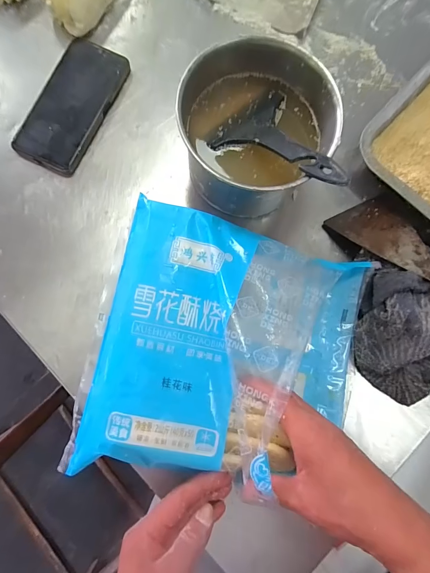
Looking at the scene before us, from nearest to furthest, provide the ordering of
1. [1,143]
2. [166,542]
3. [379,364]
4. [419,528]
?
1. [419,528]
2. [166,542]
3. [379,364]
4. [1,143]

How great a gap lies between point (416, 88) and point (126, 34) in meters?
0.377

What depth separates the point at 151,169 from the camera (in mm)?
398

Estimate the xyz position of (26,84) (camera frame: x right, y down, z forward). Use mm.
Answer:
(-237, -254, 404)

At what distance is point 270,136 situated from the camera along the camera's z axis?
326mm

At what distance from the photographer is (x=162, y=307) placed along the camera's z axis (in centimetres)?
31.0

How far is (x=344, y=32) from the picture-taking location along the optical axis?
44.5 cm

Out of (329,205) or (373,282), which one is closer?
(373,282)

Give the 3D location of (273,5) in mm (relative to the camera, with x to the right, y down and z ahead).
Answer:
(76, -365, 417)

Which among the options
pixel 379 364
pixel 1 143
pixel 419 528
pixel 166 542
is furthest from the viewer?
pixel 1 143

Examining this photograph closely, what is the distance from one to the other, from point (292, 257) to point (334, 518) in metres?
0.228

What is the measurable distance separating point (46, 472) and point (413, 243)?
1.332 m

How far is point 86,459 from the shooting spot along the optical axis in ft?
0.997

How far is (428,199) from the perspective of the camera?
384 millimetres

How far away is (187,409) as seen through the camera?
30.1 cm

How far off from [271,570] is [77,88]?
0.588 meters

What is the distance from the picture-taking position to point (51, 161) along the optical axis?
382 mm

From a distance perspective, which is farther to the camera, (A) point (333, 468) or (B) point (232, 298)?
(B) point (232, 298)

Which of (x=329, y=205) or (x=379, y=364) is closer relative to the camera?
(x=379, y=364)

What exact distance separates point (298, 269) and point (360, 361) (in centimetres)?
13.2

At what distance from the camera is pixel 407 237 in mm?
372

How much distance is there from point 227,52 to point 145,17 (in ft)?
0.668

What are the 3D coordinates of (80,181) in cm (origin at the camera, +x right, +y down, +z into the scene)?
(-16.3, -12.6, 38.8)
